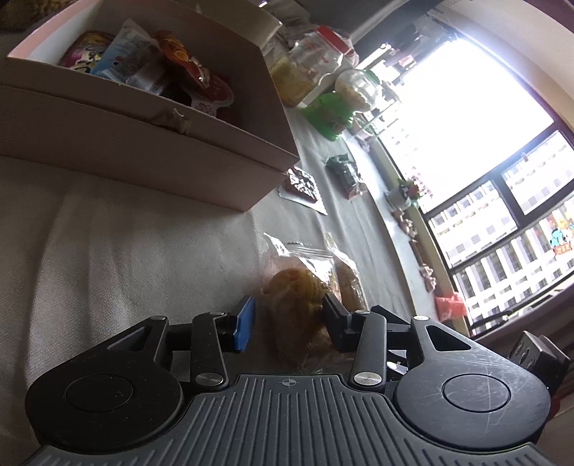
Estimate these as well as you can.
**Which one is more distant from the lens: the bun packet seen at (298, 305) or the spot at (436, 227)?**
The spot at (436, 227)

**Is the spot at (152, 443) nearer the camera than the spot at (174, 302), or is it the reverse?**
The spot at (152, 443)

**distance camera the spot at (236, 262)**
7.2 inches

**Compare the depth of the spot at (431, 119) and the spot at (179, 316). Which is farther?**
The spot at (431, 119)

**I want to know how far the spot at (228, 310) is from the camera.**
6.2 inches

